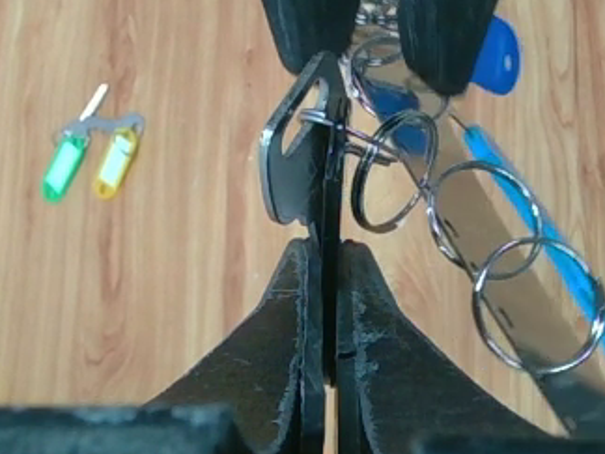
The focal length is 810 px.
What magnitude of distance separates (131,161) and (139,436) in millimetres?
497

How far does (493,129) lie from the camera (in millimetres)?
396

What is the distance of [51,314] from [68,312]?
0.02 m

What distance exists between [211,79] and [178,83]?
0.085 ft

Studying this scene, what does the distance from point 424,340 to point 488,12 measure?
0.05 meters

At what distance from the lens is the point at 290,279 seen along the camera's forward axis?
0.406 ft

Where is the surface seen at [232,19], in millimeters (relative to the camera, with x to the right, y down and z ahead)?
(-43, -129, 495)

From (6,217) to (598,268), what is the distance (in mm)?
402

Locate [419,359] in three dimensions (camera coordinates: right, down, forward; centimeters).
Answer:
(1.4, 1.5, 9.5)

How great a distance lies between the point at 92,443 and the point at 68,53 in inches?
22.49

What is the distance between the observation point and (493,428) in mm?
74

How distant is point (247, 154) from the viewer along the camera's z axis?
18.59 inches

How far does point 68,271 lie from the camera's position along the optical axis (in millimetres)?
533

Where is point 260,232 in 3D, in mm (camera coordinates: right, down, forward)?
(-23, 2, 459)

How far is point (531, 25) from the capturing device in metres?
0.39

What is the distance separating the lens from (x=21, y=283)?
1.822 feet

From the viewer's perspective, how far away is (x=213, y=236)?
47.6cm

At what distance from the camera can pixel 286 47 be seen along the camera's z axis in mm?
134
